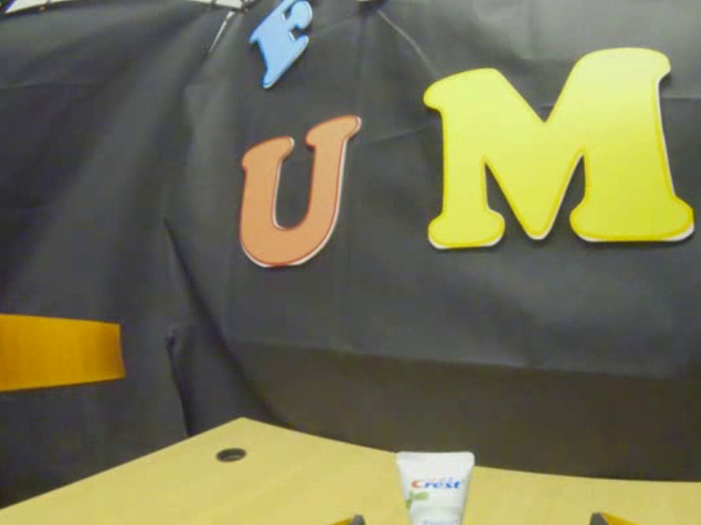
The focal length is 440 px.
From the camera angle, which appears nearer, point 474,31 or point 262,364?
point 474,31

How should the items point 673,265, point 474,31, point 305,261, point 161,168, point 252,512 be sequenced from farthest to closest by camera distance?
1. point 161,168
2. point 305,261
3. point 474,31
4. point 252,512
5. point 673,265

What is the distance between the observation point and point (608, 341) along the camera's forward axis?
1.390ft

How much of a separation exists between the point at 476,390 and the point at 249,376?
47.7 cm

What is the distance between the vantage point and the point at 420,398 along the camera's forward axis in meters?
0.580

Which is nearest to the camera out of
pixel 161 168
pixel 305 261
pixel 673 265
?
pixel 673 265

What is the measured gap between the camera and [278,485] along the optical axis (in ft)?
1.744

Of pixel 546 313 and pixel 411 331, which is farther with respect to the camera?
pixel 411 331

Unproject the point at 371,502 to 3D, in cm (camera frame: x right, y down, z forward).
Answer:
(0.7, 32.5, 44.7)

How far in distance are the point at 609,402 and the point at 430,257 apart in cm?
32.6

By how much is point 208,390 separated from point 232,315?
0.236 m

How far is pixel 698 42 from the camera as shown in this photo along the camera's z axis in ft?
1.151

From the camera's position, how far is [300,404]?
0.735 meters

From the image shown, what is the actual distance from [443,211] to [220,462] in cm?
57.5

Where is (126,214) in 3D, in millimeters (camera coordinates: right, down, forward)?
(-526, -147, 889)

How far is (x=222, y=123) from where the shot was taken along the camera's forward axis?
0.928 metres

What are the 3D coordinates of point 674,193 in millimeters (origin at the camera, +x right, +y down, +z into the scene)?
(353, -110, 382)

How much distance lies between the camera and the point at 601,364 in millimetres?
426

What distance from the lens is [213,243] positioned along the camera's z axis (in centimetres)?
88.8

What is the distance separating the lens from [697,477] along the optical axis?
333 mm

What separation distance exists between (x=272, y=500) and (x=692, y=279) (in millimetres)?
614

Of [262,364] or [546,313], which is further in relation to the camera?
[262,364]

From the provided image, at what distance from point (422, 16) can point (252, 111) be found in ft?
1.393
